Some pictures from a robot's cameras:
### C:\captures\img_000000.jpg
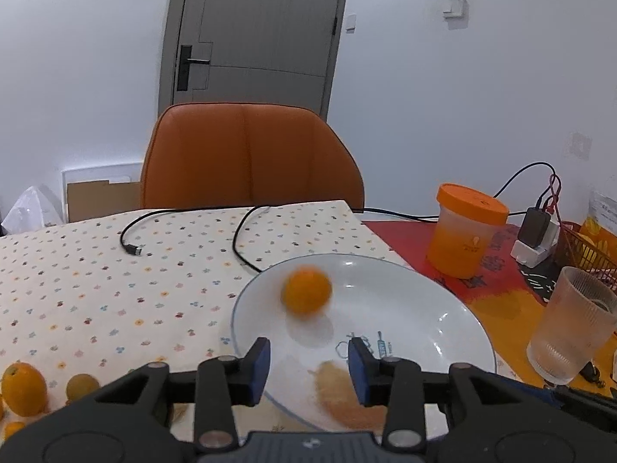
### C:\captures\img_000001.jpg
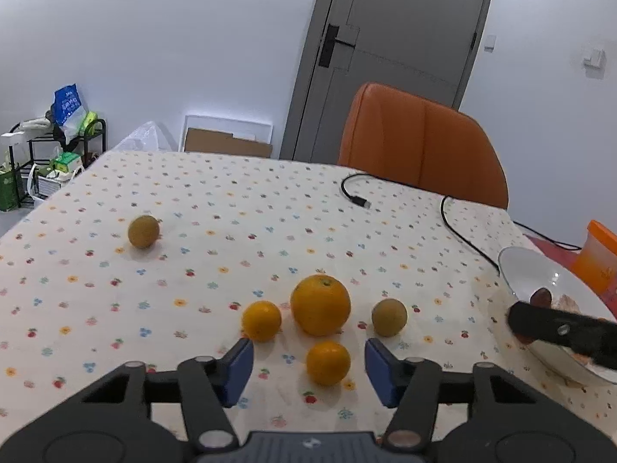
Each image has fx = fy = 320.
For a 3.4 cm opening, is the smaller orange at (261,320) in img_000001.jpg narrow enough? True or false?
True
